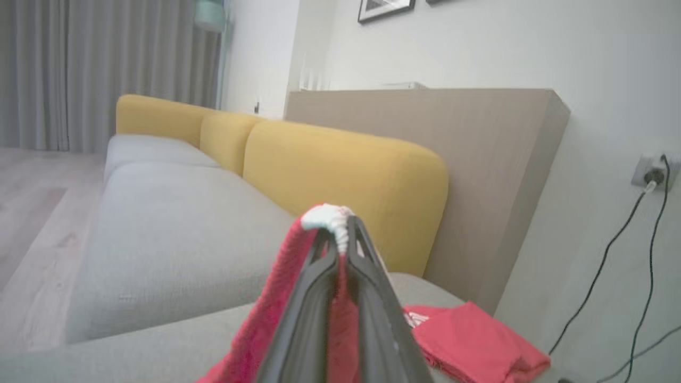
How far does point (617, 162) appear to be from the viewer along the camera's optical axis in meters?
0.731

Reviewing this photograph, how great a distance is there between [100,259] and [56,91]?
3121 mm

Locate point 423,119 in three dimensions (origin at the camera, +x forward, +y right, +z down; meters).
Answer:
(0.950, 0.303, -0.306)

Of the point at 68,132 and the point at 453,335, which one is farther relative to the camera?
the point at 68,132

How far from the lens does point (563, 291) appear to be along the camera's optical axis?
826 millimetres

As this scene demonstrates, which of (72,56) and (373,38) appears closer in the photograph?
(373,38)

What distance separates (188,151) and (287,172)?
1013mm

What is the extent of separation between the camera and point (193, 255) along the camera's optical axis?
535 millimetres

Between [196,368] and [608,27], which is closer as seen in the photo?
[196,368]

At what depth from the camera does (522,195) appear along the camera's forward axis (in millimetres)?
749

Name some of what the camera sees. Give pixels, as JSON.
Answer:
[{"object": "garment", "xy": [266, 314]}]

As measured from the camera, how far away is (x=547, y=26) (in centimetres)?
86.6

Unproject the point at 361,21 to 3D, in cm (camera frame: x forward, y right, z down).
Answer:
(155.6, 12.8, -110.2)

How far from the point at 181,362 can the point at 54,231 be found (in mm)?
1395

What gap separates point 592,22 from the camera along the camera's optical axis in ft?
2.519

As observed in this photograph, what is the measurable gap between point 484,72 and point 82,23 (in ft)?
11.429

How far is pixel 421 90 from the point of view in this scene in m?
0.954

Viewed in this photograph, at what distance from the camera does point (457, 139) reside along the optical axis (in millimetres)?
848
